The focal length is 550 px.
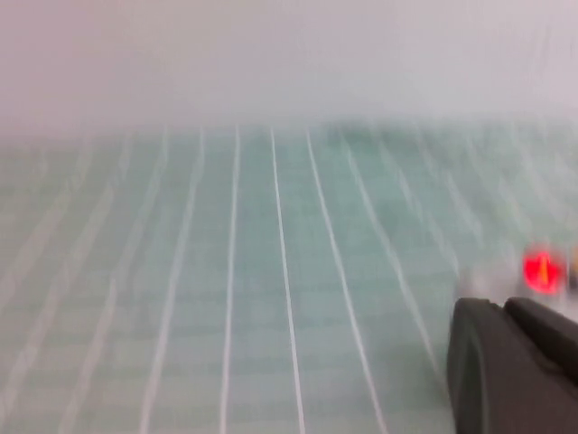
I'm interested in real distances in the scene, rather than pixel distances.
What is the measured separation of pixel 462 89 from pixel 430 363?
0.496m

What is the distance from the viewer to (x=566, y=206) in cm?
58.4

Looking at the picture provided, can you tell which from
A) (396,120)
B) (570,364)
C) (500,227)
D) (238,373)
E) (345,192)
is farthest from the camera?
(396,120)

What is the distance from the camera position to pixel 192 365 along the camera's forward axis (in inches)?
15.95

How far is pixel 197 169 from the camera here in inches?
28.30

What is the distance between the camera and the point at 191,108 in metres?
0.758

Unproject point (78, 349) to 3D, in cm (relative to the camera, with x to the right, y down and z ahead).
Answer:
(-15.9, 9.8, 42.9)

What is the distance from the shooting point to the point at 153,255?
1.782 ft

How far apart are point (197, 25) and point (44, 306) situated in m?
0.412

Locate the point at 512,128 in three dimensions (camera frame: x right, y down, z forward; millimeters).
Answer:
(330, -137, 796)

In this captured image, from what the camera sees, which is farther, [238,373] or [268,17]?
[268,17]

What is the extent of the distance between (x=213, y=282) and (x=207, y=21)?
0.377 m

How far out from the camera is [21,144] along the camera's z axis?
0.758m

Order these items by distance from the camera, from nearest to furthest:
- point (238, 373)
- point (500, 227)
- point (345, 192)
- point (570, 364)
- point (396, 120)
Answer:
point (570, 364), point (238, 373), point (500, 227), point (345, 192), point (396, 120)

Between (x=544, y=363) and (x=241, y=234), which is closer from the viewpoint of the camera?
(x=544, y=363)

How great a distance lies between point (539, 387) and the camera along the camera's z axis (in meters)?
0.077

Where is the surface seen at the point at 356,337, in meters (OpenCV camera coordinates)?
(0.056, 0.088, 0.422)

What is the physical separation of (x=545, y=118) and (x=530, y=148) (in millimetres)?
99

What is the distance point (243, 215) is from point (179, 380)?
249 millimetres

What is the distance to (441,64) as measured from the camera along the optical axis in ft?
2.461

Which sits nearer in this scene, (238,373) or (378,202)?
(238,373)

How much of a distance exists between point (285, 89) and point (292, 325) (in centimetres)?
41.5

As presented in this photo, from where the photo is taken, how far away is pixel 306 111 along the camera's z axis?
0.773 metres
